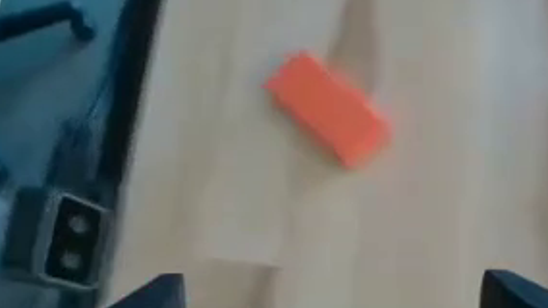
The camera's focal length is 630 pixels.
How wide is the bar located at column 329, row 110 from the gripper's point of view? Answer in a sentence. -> Measured across, the bar located at column 329, row 110 comes to 3.5 cm.
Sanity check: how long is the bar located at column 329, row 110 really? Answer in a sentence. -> Lengthwise, the bar located at column 329, row 110 comes in at around 6.7 cm.
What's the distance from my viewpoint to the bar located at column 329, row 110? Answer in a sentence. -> Looking through the camera, the bar located at column 329, row 110 is about 31.1 cm away.
